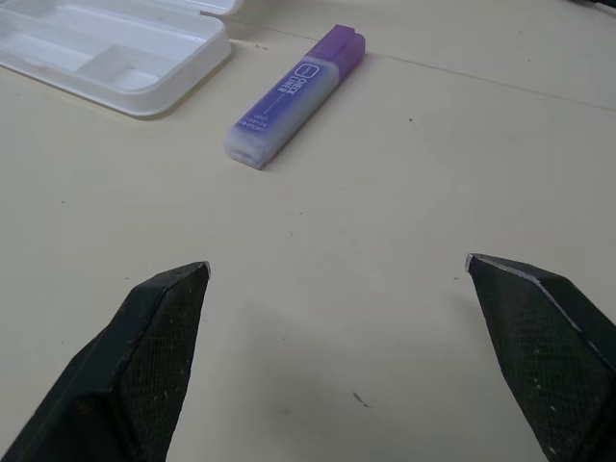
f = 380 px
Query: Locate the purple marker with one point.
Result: (294,93)
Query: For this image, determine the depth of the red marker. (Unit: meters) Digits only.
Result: no red marker visible
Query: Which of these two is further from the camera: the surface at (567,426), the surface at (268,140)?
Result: surface at (268,140)
